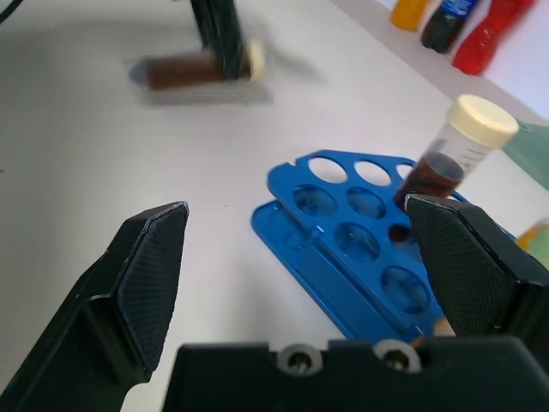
Input: Estimate the camera's range to the spot at pixel 160,330. (in centimetres) Round it. Format: JSON
Output: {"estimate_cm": 8}
Input: Would the spot at pixel 313,177 be farther from the viewpoint than the spot at pixel 487,57? Format: JSON
Output: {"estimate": false}
Input: Find the distance between the spot at pixel 316,277 and the camera. (in centimetres) Round it. Format: JSON
Output: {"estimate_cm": 20}
Input: Give the 3D distance separating the spot at pixel 211,325 and the spot at pixel 199,87. (in centimetres) Round it. Format: JSON
Output: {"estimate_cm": 23}
Input: How far does the camera sit from the spot at pixel 199,87 in centimetres? Round it. Format: JSON
Output: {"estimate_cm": 33}
Input: i need the depth for the spot at pixel 211,325
(in centimetres) Round it. Format: JSON
Output: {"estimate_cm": 18}
